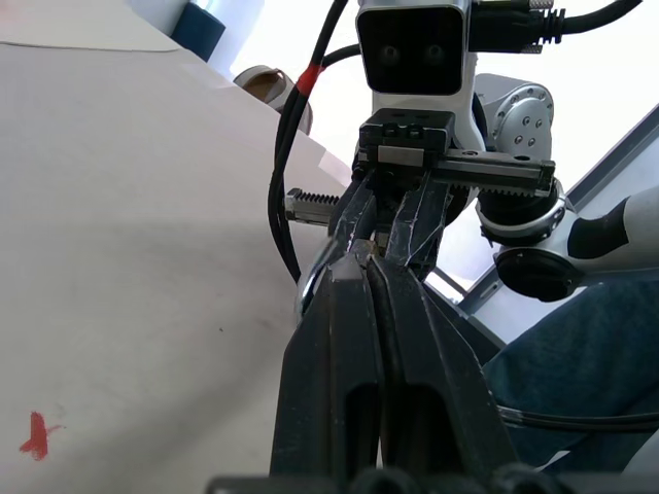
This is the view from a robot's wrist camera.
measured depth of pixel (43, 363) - 15 cm
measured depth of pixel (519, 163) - 16 cm
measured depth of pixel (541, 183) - 15 cm
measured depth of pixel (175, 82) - 48 cm
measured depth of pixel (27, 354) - 15 cm
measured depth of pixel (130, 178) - 27 cm
